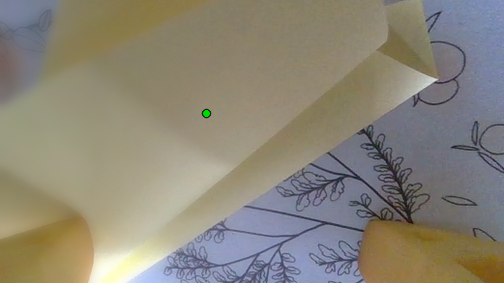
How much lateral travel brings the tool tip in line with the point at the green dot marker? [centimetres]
Left by 0.6 cm.
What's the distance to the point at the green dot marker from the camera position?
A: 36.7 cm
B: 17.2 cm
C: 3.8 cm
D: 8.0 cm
D: 8.0 cm
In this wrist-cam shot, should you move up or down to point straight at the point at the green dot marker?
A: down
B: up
B: up
